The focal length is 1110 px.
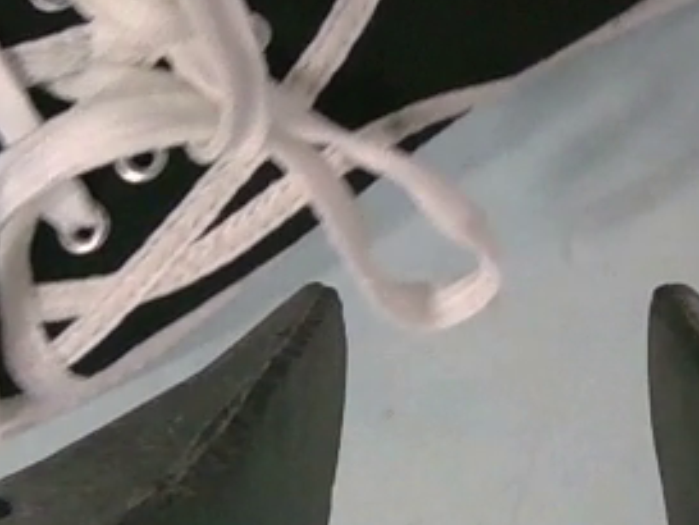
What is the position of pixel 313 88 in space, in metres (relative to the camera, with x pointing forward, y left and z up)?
(0.177, 0.005, 0.028)

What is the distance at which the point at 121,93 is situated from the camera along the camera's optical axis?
18.0 centimetres

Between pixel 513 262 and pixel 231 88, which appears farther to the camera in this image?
pixel 513 262

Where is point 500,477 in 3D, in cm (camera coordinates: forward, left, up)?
(23.8, -3.3, -4.6)

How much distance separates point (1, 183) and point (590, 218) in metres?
0.119

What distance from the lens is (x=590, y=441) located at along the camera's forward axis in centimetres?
23.7

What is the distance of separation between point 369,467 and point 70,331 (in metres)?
0.075

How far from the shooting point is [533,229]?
236 millimetres

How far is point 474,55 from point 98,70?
6.2 centimetres

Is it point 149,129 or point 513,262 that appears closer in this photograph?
point 149,129

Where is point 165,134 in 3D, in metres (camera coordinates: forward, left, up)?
(0.174, 0.028, 0.020)

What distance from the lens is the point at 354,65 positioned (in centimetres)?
17.5

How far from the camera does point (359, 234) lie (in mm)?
188

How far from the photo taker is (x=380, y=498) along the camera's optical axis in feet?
0.781

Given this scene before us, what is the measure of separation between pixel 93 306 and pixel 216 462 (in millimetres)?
104

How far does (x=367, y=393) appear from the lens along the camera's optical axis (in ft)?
0.779

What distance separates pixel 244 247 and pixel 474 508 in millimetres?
86

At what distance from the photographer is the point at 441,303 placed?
0.694 feet

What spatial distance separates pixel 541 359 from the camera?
0.777 ft

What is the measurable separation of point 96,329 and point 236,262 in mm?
26
